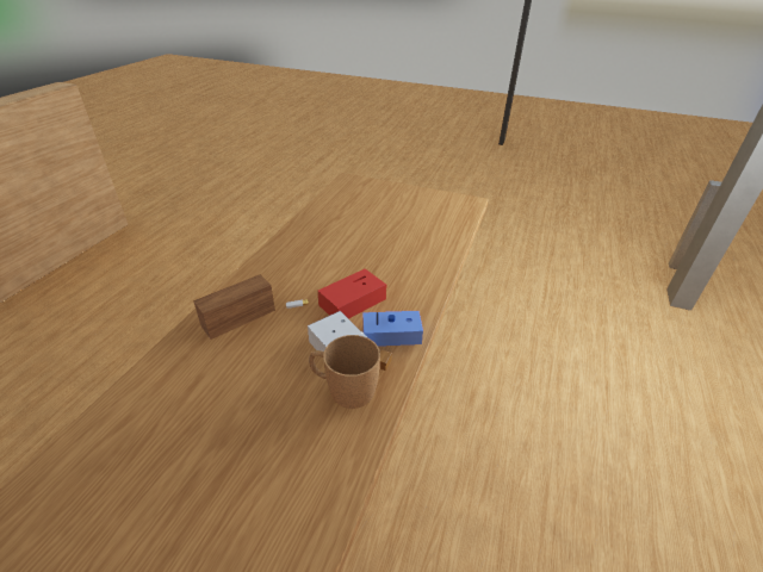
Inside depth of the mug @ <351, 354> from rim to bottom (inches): 4
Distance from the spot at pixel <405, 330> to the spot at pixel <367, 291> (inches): 6
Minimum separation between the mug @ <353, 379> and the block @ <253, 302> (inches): 9
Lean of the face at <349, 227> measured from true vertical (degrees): 90
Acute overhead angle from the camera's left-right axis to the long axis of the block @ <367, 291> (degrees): 40
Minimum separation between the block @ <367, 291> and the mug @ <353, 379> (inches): 5
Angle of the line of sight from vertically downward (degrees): 52
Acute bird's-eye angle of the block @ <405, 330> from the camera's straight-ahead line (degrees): 85
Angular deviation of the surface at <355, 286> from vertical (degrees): 89
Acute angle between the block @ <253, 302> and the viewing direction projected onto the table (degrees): 50
